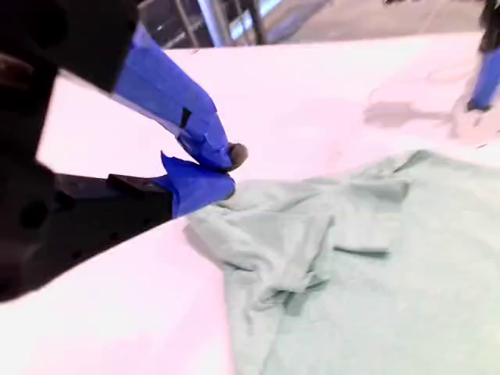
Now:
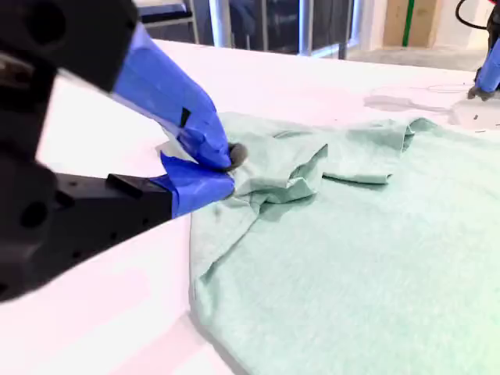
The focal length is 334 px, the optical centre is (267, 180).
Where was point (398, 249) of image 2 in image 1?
[405, 337]
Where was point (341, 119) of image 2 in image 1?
[342, 149]
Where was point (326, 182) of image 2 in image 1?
[336, 257]
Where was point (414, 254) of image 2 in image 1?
[418, 341]
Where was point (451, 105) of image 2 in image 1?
[452, 105]
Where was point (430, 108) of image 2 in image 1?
[430, 115]
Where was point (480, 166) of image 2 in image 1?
[479, 208]
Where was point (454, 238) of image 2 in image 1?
[453, 316]
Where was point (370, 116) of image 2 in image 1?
[370, 139]
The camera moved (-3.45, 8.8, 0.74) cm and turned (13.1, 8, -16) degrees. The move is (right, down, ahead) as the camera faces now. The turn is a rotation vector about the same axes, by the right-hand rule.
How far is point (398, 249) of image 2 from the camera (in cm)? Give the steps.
Same point in image 1: (405, 337)
Lens distortion: too large to triangulate
Depth by eye ≈ 12.2 cm
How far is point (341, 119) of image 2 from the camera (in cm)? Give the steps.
Same point in image 1: (342, 149)
Lens distortion: too large to triangulate
Depth by eye ≈ 23.4 cm
